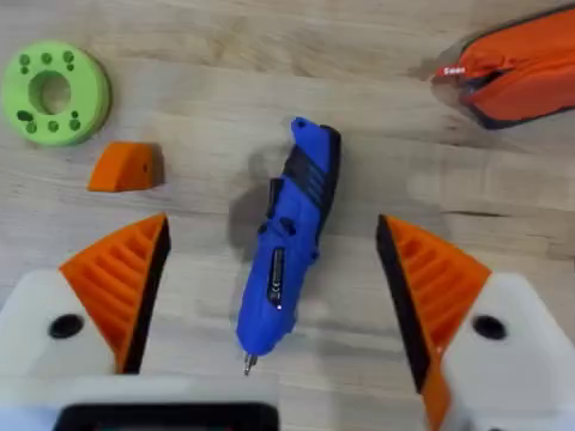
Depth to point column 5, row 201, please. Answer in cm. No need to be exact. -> About 39 centimeters.
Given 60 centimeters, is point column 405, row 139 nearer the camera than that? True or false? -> True.
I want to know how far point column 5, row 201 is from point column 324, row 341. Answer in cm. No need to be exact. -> ~32 centimeters
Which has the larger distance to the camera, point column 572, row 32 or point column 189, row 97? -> Point column 189, row 97.
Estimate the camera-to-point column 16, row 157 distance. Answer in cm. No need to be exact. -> Estimated at 39 centimeters.
